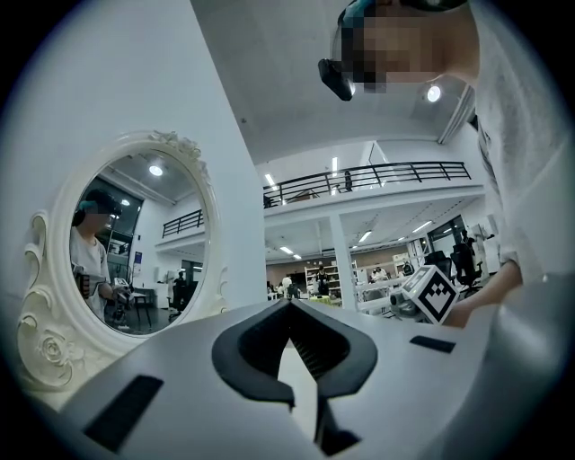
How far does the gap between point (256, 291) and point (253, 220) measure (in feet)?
1.708

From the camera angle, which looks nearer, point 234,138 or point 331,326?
point 331,326

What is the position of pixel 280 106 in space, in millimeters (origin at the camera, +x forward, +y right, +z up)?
(2917, -158, 3399)

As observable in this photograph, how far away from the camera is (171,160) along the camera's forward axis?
0.363 metres

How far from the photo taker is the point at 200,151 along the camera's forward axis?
44.8cm

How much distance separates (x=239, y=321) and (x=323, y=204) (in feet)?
10.185

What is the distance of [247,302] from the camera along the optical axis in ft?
2.247

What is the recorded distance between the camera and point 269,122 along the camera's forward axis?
3.292 m

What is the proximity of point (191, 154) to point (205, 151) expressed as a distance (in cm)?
12.5

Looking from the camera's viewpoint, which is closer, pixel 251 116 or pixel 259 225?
pixel 259 225

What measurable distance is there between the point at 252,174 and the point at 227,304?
3.516ft

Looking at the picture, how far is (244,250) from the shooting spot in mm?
788

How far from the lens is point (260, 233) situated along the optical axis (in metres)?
1.153

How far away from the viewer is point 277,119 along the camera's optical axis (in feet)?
10.545

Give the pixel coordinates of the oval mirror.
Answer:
(117, 252)

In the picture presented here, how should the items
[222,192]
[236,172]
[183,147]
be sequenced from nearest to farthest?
1. [183,147]
2. [222,192]
3. [236,172]

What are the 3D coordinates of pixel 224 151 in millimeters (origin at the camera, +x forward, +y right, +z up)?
(686, -366, 467)

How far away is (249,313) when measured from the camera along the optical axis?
7.8 centimetres
